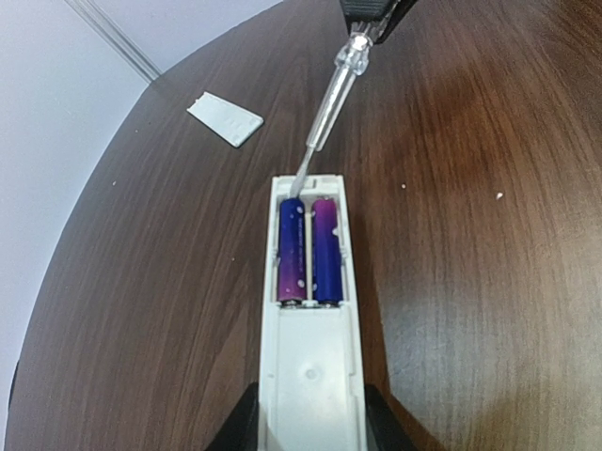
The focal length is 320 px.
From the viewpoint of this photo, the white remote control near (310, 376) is 0.081 metres away.
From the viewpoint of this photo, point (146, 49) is 0.555 metres away.
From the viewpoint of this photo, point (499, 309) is 0.091 metres away.
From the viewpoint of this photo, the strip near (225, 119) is 0.254 metres away.
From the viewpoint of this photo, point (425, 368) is 0.095 metres away.
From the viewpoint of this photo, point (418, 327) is 0.103 metres away.
